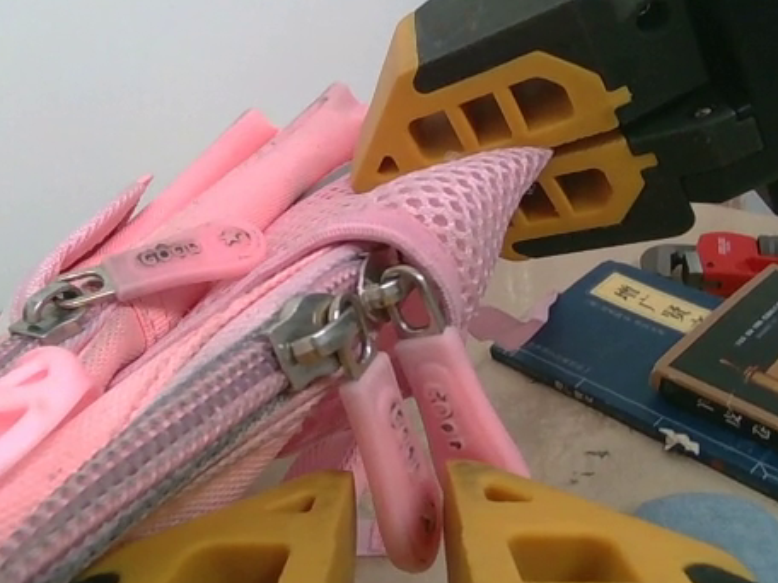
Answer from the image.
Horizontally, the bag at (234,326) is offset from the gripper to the left.
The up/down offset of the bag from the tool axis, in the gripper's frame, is 26mm up.
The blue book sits 365mm from the gripper's fingertips.
